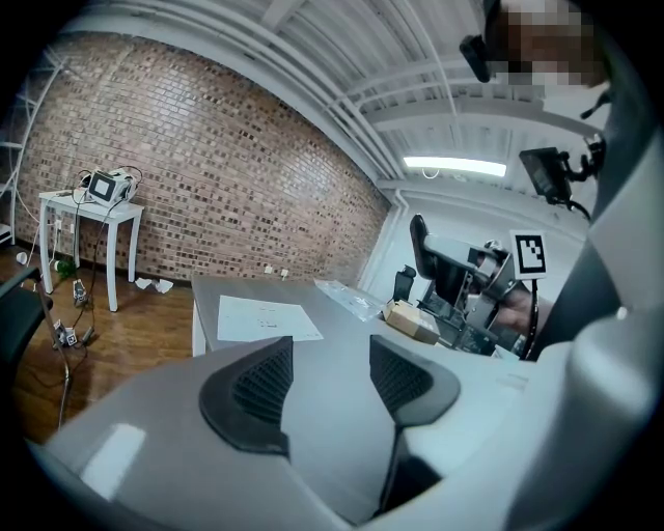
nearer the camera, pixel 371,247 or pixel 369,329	pixel 369,329
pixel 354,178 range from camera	2.4 m
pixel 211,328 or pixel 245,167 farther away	pixel 245,167
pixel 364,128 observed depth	1.7 m
